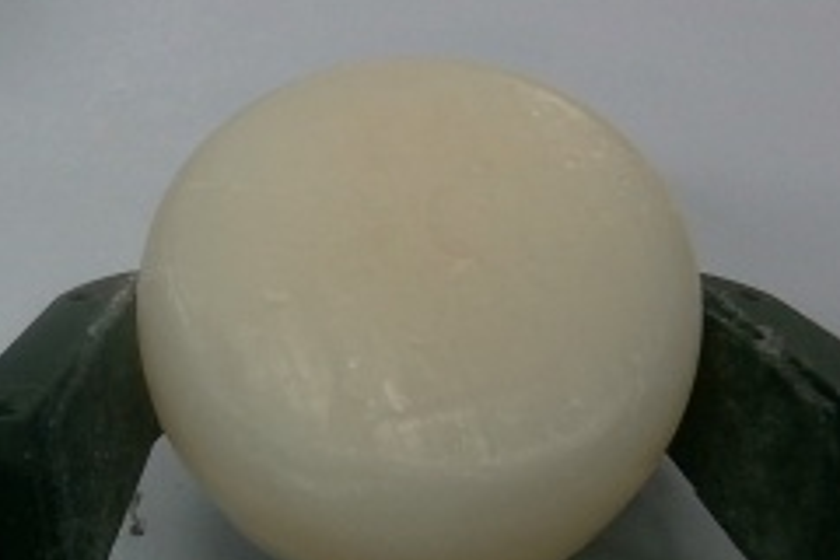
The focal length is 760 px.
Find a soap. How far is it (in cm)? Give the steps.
Position in the image: (421, 292)
Endpoints: (141, 329), (698, 329)
Span in pixels = 698 − 141 = 557 px
Real span ≈ 5.6 cm
Depth = focal length × real span ÷ span in pixels = 760 × 5.6 ÷ 557 = 7.6 cm
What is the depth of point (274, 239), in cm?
7.8
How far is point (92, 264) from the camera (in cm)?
13.7
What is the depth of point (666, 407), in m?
0.072
